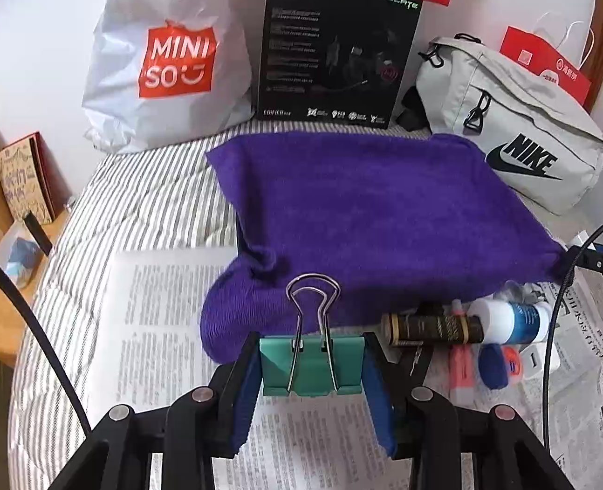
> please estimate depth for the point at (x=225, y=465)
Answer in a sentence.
That's 12 centimeters.
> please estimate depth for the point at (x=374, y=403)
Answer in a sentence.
That's 8 centimeters.
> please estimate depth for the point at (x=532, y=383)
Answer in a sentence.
That's 16 centimeters.
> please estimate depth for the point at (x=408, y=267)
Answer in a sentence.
That's 23 centimeters.
